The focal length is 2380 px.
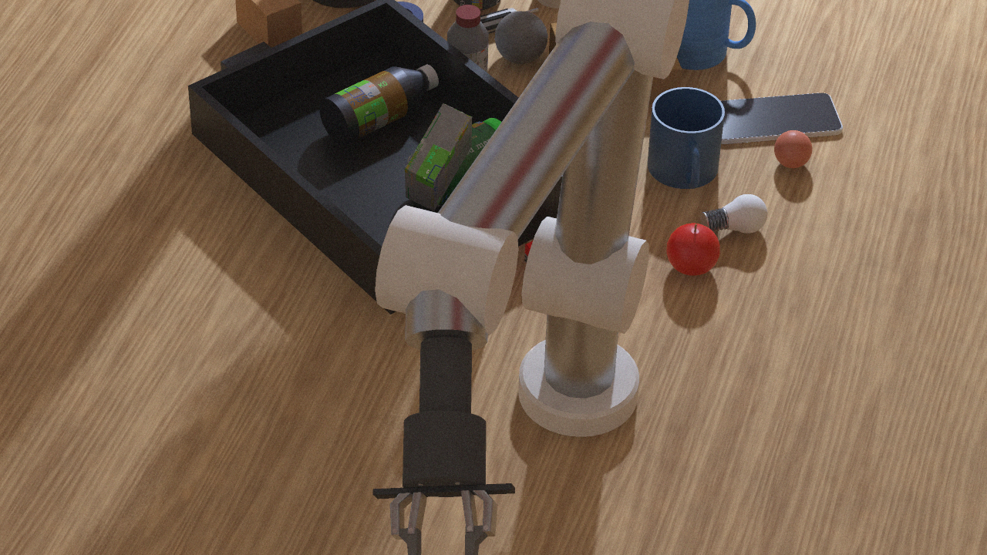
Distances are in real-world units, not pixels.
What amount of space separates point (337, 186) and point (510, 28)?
32.1 centimetres

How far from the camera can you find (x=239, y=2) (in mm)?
3036

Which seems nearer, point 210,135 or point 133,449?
point 133,449

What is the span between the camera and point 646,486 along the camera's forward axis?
2498 millimetres

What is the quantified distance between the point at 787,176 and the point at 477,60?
0.406 meters

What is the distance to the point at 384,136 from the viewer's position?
2.902 meters

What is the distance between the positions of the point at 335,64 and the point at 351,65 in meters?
0.027

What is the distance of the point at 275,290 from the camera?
8.873ft

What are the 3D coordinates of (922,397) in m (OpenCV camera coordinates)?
(0.468, 0.131, 2.602)

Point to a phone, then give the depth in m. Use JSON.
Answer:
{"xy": [779, 117], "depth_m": 2.937}

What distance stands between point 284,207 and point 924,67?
850 mm

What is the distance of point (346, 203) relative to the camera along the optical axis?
2812mm

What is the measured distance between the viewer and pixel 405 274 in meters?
2.193

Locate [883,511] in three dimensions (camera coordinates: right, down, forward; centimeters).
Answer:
(40.5, 24.3, 248.0)

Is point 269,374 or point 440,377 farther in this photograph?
point 269,374

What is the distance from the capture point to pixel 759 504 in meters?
2.484

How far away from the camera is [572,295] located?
2.430 metres

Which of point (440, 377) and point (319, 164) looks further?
point (319, 164)
